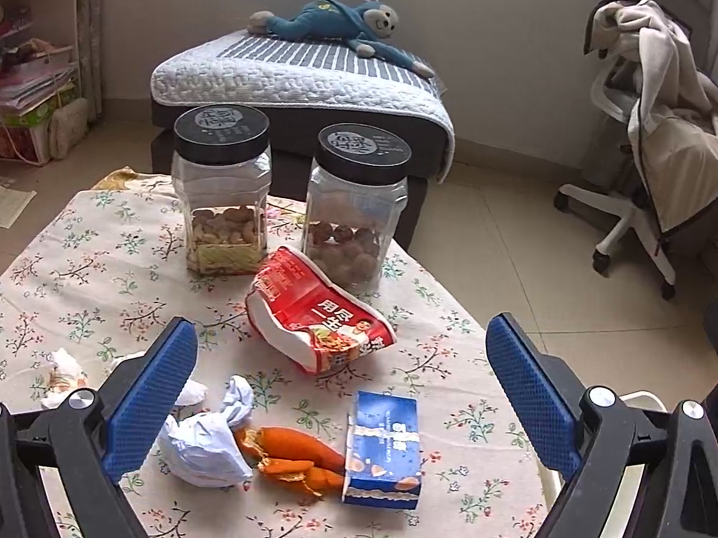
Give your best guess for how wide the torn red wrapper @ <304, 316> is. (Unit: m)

The span of the torn red wrapper @ <304, 316> from edge to edge is 0.117 metres.

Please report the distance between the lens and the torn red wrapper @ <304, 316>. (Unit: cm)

The z-distance from the camera to the torn red wrapper @ <304, 316> is 32.9 centimetres.

